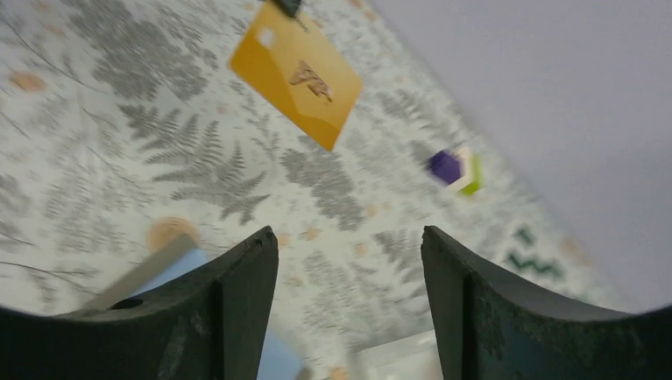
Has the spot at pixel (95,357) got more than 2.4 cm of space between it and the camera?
yep
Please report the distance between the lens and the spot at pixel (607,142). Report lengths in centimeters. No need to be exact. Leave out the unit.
60
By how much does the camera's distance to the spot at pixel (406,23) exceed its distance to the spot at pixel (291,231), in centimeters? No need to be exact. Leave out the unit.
35
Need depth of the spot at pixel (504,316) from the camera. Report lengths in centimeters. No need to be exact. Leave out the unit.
7
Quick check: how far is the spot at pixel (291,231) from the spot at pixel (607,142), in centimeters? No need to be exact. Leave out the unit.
56
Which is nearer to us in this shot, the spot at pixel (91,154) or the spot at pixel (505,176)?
spot at pixel (91,154)
